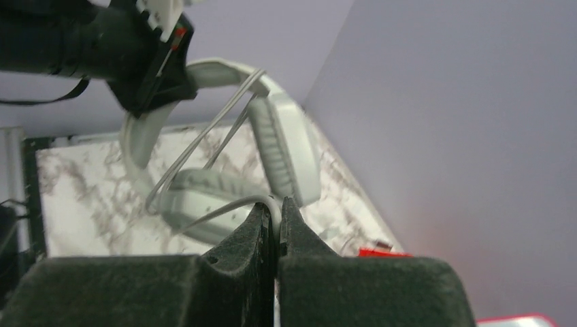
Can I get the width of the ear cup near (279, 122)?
2.1 inches

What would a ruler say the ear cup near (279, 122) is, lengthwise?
3.7 inches

